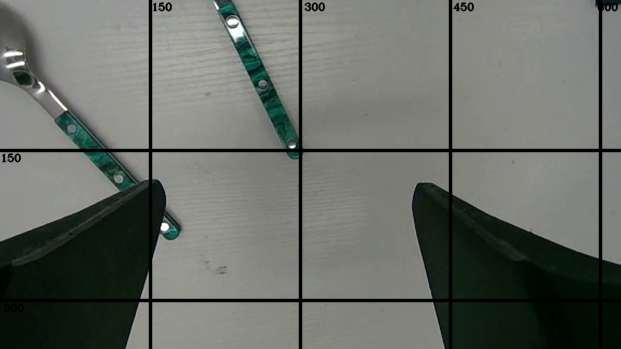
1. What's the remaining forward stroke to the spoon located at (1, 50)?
5.5 in
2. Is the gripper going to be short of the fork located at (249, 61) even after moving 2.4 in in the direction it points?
Yes
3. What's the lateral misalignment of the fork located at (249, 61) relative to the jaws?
Left by 1.3 in
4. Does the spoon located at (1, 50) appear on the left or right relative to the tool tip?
Left
